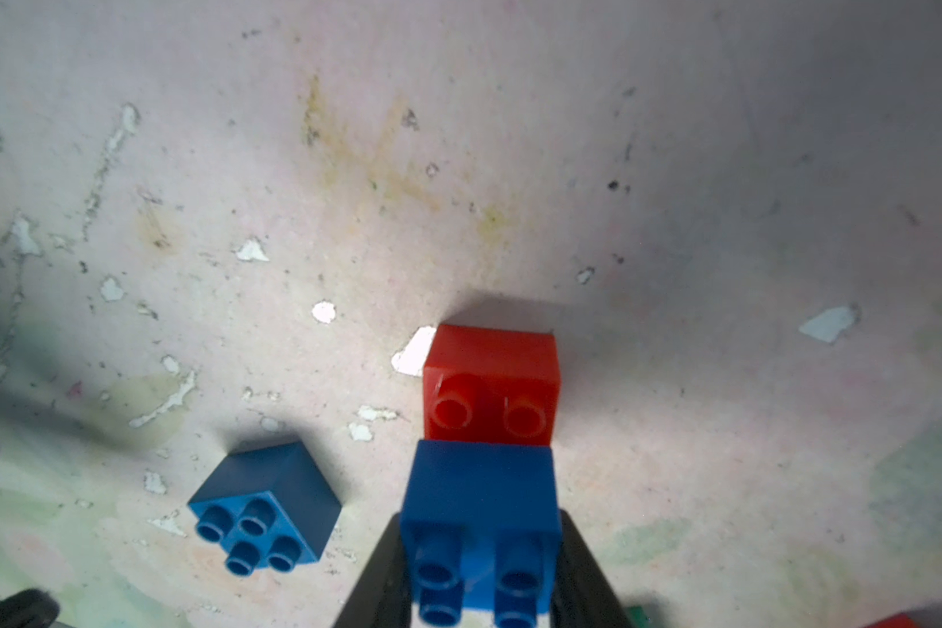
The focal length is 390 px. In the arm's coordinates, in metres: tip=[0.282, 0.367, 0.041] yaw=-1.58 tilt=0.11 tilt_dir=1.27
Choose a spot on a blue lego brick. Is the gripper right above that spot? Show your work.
Blue lego brick: at (481, 515)
Where the gripper would land: (472, 524)
Offset right in the image ≈ 0.003 m
Offset up in the image ≈ 0.019 m
Image right, in the arm's axes = (cos(yaw), sin(yaw)) = (cos(-1.58), sin(-1.58)) = (-0.009, -1.000)
Image up, in the arm's axes = (-sin(yaw), cos(yaw)) = (1.000, -0.009)
Move = offset right × image right + offset up × image up = 0.003 × (-0.009, -1.000) + 0.019 × (1.000, -0.009) = (0.019, -0.003) m
Goal = tip + move = (0.282, 0.367) + (0.019, -0.003) = (0.301, 0.364) m
Distance to move = √(0.019² + (-0.003)²) = 0.019 m
Lined up (within 0.02 m)? 0.019 < 0.02, so yes
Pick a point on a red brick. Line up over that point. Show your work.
Red brick: at (493, 383)
Where the gripper would land: (472, 524)
Offset right in the image ≈ 0.003 m
Offset up in the image ≈ 0.034 m
Image right, in the arm's axes = (cos(yaw), sin(yaw)) = (cos(-1.58), sin(-1.58)) = (-0.009, -1.000)
Image up, in the arm's axes = (-sin(yaw), cos(yaw)) = (1.000, -0.009)
Move = offset right × image right + offset up × image up = 0.003 × (-0.009, -1.000) + 0.034 × (1.000, -0.009) = (0.034, -0.003) m
Goal = tip + move = (0.282, 0.367) + (0.034, -0.003) = (0.316, 0.364) m
Distance to move = √(0.034² + (-0.003)²) = 0.034 m
Lined up before moving (within 0.02 m)? 0.034 ≥ 0.02, so no
